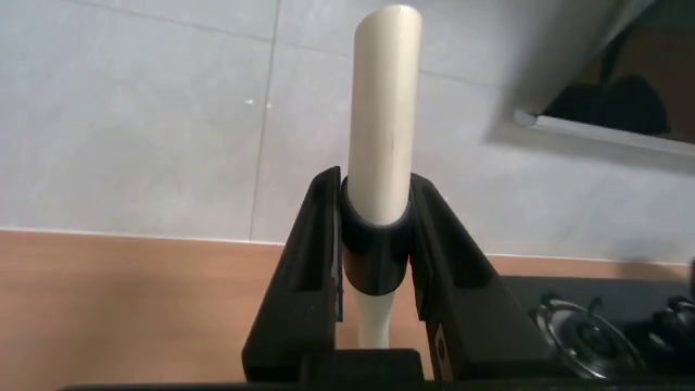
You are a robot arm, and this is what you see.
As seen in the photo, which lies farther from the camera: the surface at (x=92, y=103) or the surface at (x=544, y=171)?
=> It's the surface at (x=544, y=171).
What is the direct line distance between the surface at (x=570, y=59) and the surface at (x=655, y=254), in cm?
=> Approximately 75.6 centimetres.
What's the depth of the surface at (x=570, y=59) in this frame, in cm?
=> Around 63.5 centimetres.
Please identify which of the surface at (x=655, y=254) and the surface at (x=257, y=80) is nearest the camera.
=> The surface at (x=257, y=80), by the look of it.
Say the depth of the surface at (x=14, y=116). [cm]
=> Estimated at 50.0 centimetres.
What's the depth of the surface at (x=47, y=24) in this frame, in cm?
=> Looks like 44.8 centimetres.
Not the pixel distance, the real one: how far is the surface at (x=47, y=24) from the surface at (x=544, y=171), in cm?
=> Best guess: 93.1 centimetres.
